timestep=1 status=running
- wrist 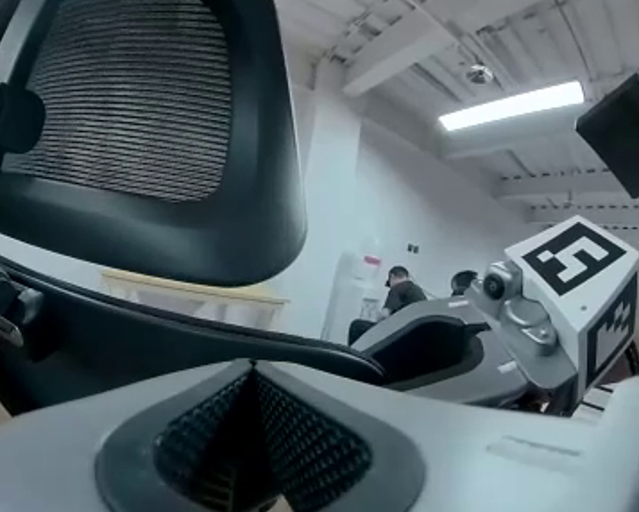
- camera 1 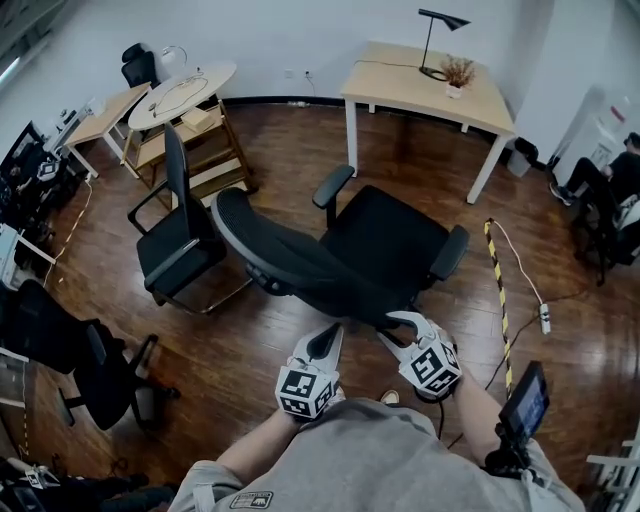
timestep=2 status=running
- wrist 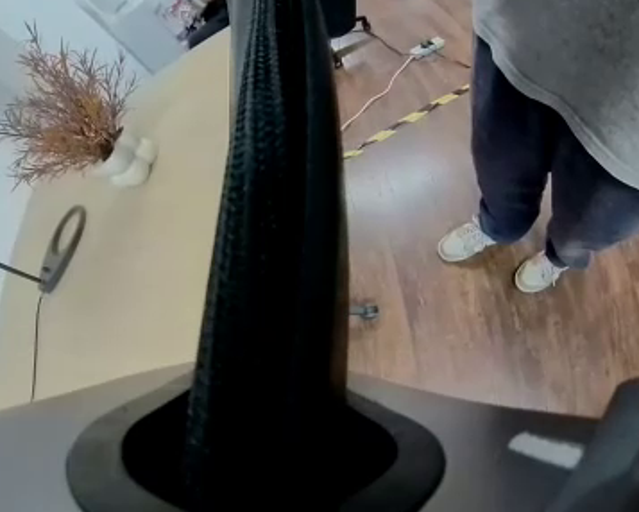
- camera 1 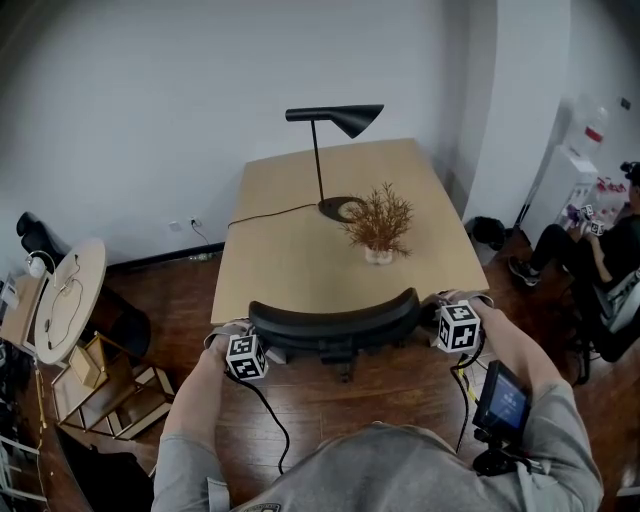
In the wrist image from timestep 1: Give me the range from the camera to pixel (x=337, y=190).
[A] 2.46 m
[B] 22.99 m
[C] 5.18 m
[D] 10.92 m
[A] 2.46 m
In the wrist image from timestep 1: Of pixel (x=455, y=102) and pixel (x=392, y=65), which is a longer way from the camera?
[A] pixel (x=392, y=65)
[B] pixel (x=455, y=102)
[B] pixel (x=455, y=102)
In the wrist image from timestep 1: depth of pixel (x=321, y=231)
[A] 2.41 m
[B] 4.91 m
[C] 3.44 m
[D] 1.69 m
[A] 2.41 m
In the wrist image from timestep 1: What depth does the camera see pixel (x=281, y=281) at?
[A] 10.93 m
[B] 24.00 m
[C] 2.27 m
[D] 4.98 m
[C] 2.27 m
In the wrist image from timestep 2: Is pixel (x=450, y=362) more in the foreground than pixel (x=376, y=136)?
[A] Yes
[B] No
[A] Yes
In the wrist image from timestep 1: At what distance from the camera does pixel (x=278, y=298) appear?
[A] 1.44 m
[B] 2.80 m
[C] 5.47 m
[A] 1.44 m
